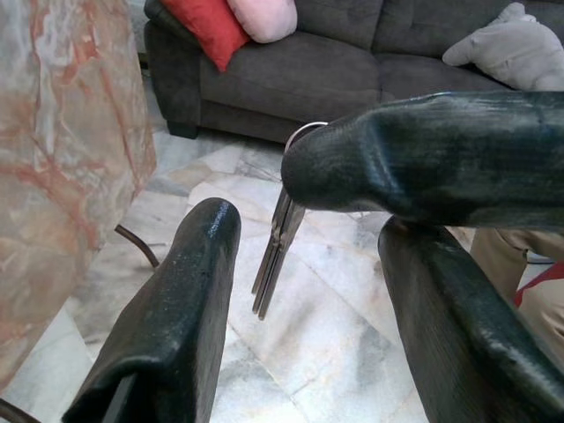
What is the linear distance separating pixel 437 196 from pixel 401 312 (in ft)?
0.099

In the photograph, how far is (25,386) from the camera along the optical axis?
0.745 meters

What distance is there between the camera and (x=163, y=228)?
112.6 cm

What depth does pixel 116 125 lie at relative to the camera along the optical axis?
78.1 cm

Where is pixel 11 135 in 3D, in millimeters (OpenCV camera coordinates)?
(-393, -108, 511)

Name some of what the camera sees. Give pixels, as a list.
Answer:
- keys (278,247)

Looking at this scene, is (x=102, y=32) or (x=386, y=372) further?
(x=386, y=372)

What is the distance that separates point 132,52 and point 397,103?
89.4 centimetres

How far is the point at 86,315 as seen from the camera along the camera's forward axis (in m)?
0.874

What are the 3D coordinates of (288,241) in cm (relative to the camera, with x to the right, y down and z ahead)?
(0.2, 1.0, 11.3)

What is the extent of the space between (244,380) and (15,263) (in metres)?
0.522

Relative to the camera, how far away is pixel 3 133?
19.64 inches

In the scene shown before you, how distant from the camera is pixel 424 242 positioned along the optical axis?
0.081 metres

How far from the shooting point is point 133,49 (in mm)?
817

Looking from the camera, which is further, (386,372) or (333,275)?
(333,275)

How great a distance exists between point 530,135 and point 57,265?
0.742 m

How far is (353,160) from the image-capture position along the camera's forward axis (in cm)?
7.4

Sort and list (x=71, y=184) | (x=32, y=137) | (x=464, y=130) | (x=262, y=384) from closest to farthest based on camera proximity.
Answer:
(x=464, y=130) < (x=32, y=137) < (x=71, y=184) < (x=262, y=384)
